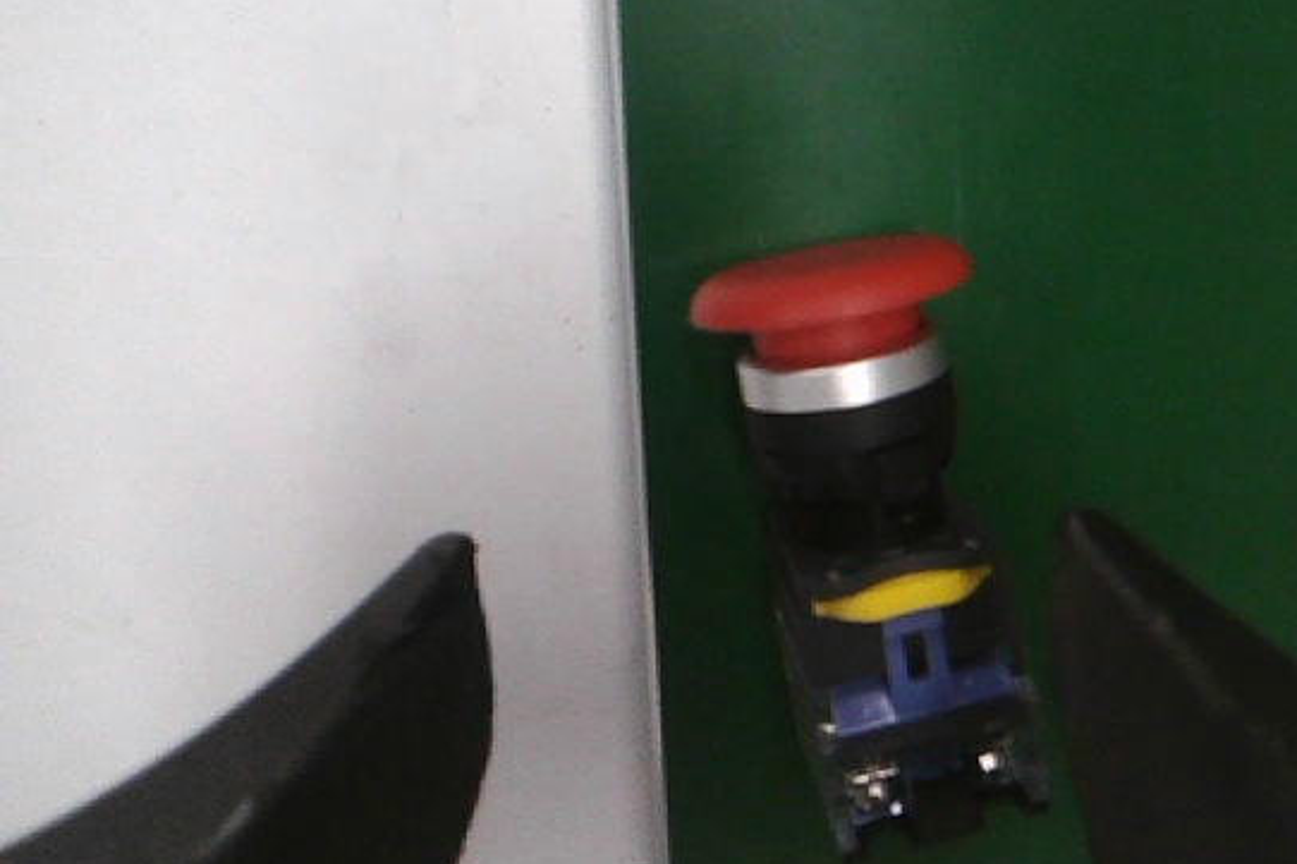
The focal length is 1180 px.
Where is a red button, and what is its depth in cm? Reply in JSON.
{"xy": [838, 302], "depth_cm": 15.2}
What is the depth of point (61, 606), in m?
0.239
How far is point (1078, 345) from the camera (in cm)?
19.0
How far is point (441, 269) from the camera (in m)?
0.245
